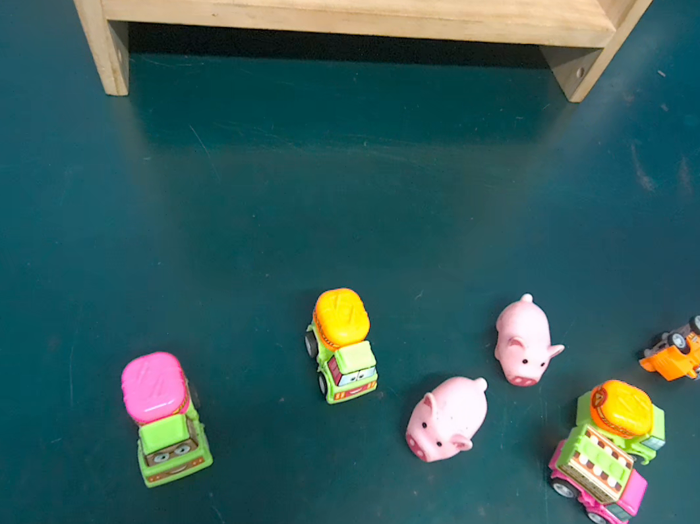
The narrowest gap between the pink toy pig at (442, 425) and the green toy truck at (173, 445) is 0.098 m.
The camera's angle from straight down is 34 degrees.
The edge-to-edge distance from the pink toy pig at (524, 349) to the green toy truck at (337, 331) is 0.079 m.
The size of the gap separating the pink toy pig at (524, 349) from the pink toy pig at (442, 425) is 0.028 m.
